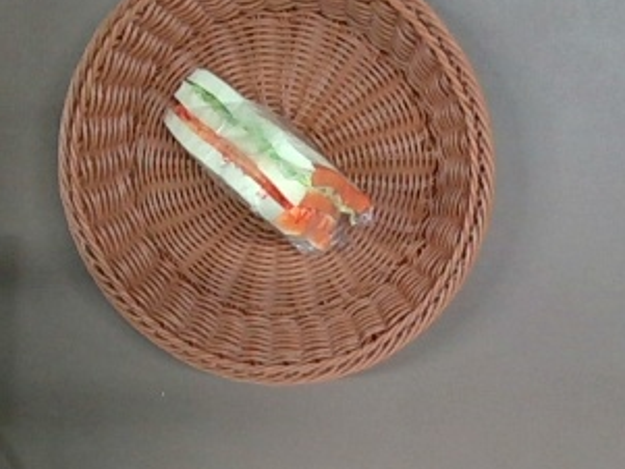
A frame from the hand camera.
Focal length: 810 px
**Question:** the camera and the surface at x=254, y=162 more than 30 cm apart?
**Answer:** Yes

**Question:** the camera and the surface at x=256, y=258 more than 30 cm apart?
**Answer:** Yes

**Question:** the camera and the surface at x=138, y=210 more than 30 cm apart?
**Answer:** Yes

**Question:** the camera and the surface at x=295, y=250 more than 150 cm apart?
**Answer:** No

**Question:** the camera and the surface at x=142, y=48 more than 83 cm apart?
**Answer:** No

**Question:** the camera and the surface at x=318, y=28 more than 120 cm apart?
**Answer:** No

